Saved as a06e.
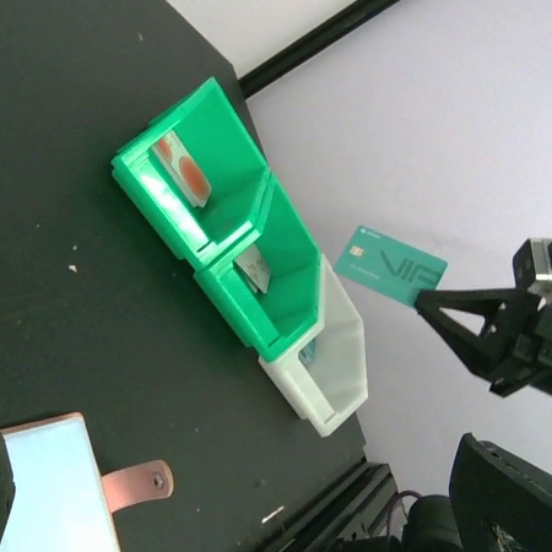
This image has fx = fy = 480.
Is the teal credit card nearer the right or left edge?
right
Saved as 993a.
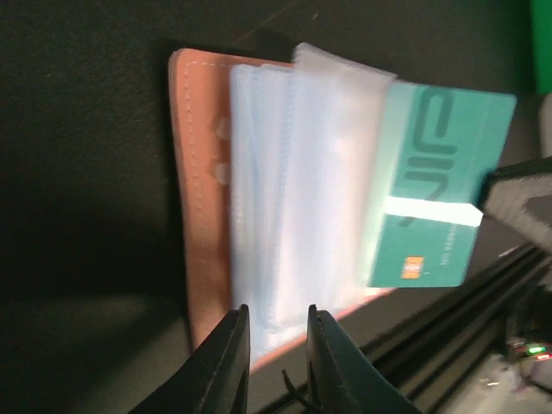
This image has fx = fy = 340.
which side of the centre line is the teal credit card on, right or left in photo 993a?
right
